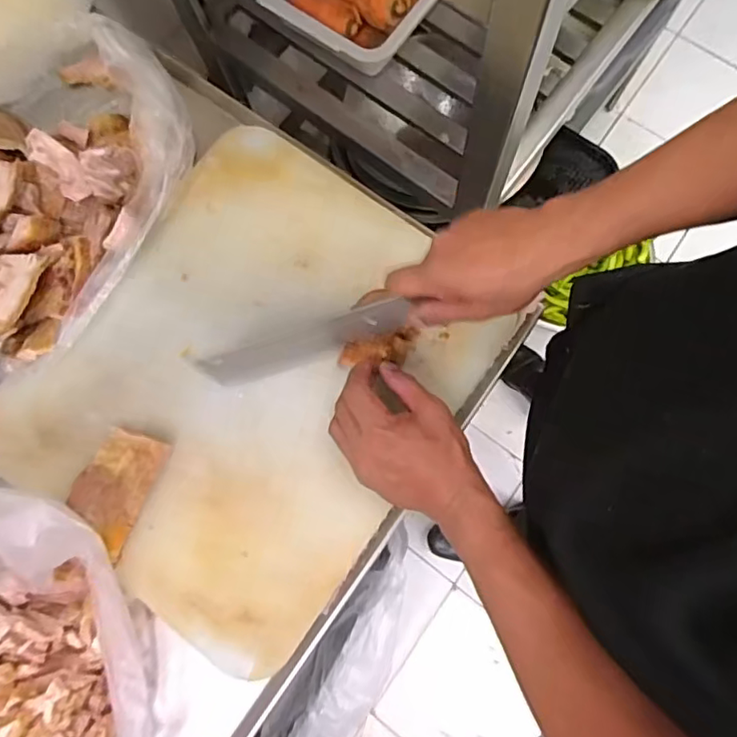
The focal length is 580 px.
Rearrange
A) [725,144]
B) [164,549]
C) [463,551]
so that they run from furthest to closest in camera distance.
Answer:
[164,549] → [463,551] → [725,144]

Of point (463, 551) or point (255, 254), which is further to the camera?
point (255, 254)

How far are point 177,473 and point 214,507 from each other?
43 millimetres

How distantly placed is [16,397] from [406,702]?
107.9cm

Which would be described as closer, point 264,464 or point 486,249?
point 486,249

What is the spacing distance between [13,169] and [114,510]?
332mm

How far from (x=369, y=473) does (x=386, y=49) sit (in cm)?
49.5

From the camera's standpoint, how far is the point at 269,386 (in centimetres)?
53.4

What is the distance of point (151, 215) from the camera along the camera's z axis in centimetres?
53.0

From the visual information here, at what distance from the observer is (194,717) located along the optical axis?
554mm

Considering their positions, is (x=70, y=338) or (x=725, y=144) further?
(x=70, y=338)

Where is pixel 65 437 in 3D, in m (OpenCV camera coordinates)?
(-0.264, 0.056, 0.533)

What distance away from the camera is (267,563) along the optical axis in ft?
1.677

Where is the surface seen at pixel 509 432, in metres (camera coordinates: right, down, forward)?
(0.322, 0.137, 1.350)

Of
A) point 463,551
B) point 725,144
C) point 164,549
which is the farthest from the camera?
point 164,549

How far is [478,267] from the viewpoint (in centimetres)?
40.5

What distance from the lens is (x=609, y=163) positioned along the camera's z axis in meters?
1.060

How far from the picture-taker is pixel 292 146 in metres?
0.567

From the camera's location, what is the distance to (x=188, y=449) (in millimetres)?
525

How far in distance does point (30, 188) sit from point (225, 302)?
0.731 ft

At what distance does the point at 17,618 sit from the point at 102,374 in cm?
19.4

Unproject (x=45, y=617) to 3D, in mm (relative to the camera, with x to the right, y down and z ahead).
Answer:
(-255, 192, 501)

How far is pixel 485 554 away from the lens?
0.432m
